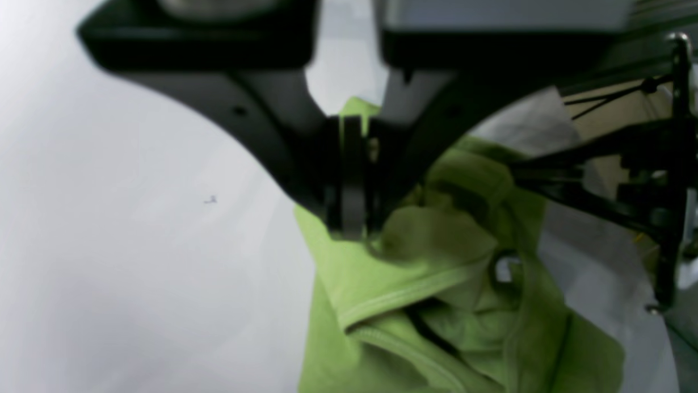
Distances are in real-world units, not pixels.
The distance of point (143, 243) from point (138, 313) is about 45 mm.
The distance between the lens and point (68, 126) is 185 mm.
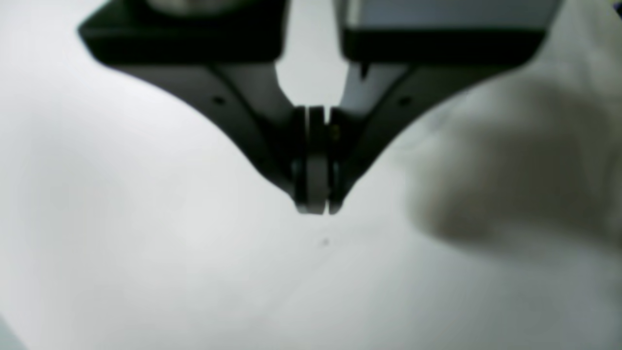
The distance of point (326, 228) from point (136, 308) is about 191 mm.
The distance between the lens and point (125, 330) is 243 mm.
